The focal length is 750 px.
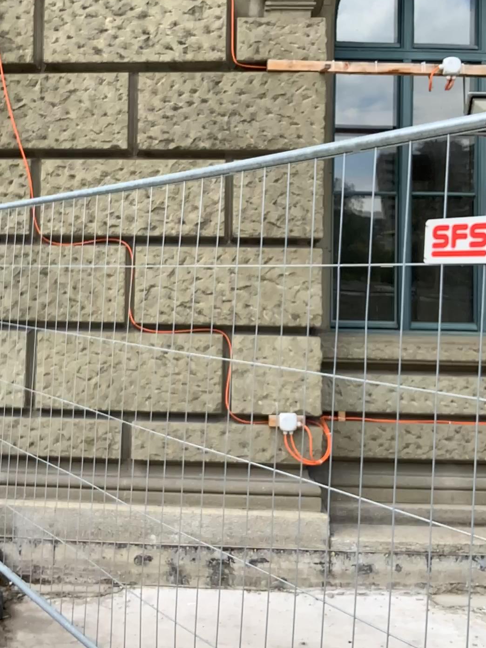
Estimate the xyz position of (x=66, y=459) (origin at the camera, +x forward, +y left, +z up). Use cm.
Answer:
(434, 103, -79)

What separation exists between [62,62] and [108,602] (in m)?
3.07

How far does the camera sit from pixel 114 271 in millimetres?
4061

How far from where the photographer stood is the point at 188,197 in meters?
4.23

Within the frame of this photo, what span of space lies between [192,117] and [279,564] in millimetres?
2586

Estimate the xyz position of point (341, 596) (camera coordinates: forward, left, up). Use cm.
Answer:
(410, -53, -146)

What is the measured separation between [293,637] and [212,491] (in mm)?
963

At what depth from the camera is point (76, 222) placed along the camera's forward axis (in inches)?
164

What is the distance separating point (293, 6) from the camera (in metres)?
4.28

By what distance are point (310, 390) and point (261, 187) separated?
3.90 feet

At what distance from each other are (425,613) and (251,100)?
9.60ft

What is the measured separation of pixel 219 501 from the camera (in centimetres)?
425

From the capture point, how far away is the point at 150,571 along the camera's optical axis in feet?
13.7

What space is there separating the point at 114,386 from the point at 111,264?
696mm

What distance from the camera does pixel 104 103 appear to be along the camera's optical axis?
4.33 metres

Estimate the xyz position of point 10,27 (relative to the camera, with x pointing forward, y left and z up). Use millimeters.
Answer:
(4389, 1400, 1787)

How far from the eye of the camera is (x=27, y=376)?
170 inches

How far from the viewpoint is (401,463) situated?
15.0 ft
